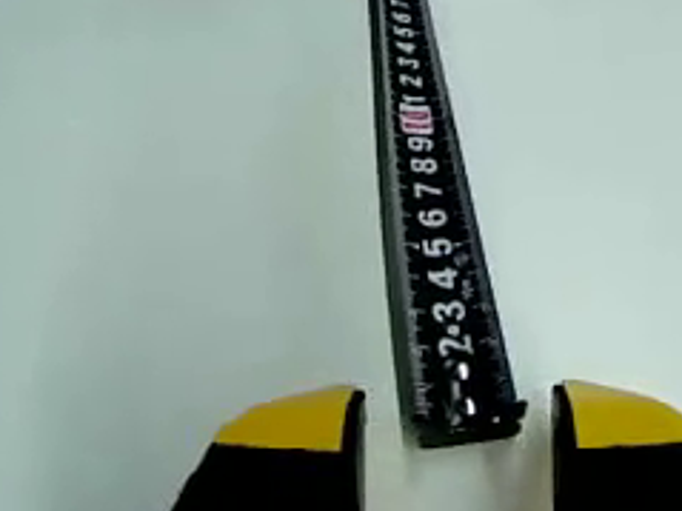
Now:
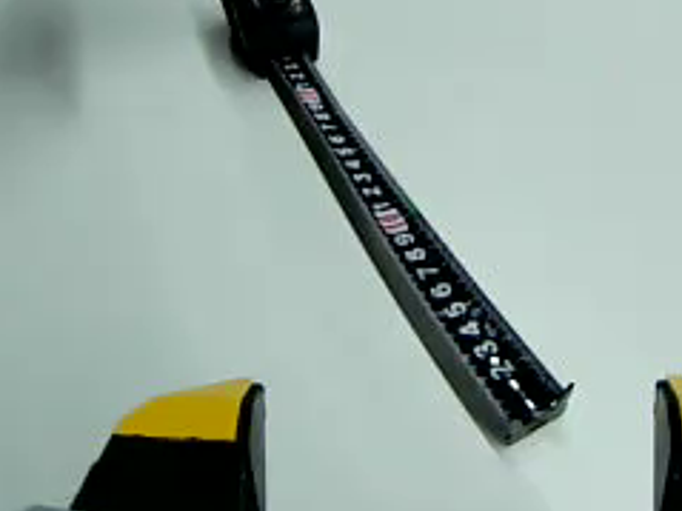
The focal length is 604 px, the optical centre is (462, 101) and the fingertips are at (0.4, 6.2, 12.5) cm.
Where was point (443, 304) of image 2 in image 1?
[426, 235]
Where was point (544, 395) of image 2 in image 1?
[492, 402]
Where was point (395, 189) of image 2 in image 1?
[438, 85]
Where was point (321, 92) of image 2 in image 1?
out of view
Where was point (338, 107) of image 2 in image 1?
out of view
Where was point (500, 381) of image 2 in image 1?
[445, 359]
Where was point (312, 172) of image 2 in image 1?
[363, 50]
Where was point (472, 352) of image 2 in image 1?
[428, 309]
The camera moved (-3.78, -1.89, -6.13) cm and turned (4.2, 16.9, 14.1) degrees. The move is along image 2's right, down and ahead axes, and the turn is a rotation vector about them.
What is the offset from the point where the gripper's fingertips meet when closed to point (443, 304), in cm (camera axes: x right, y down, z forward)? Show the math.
Match in image 1: (426, 235)
Lens distortion: small
With the camera's turn undone = (426, 235) rotated by (-4.2, -16.9, -14.1) degrees = (281, 319)
Disparity in x = 281 - 443 = -162 px
Pixels from centre = 281 - 462 = -181 px
Depth = (focal length · move right - pixels from centre · move ahead) / disparity = (604 · (-3.78) - (-181) · (-6.13)) / (-162) = (-2283.12 - 1109.53) / (-162) = -3392.65 / (-162) = 20.9 cm
Right of the camera ≈ -0.7 cm
Down from the camera ≈ 7.3 cm
Offset = (right, down, depth) - fingertips = (-0.7, 7.3, 20.9) - (0.4, 6.2, 12.5) = (-1.1, 1.1, 8.4) cm
Is that point where the fingertips would close? no
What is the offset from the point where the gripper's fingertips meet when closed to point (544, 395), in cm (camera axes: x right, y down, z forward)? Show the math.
Match in image 1: (492, 402)
Lens distortion: noticeable, but triangulation still works here
With the camera's turn undone = (492, 402) rotated by (-4.2, -16.9, -14.1) degrees = (394, 468)
Disparity in x = 394 - 544 = -150 px
Pixels from centre = 394 - 462 = -68 px
Depth = (focal length · move right - pixels from centre · move ahead) / disparity = (604 · (-3.78) - (-68) · (-6.13)) / (-150) = (-2283.12 - 416.84) / (-150) = -2699.96 / (-150) = 18.0 cm
Right of the camera ≈ 2.7 cm
Down from the camera ≈ 9.6 cm
Offset = (right, down, depth) - fingertips = (2.7, 9.6, 18.0) - (0.4, 6.2, 12.5) = (2.3, 3.4, 5.5) cm
Is that point where the fingertips would close? no
